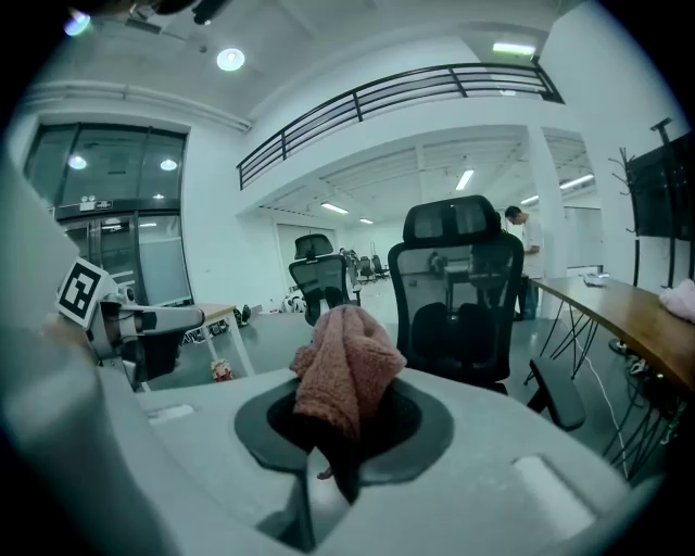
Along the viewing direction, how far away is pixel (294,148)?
roughly 2.34 m
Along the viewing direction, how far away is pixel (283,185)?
roughly 2.42 m
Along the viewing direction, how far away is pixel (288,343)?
roughly 1.98 m
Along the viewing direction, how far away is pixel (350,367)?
roughly 0.06 m
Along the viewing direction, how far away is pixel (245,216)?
roughly 3.42 m
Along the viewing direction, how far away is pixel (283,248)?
roughly 4.55 m
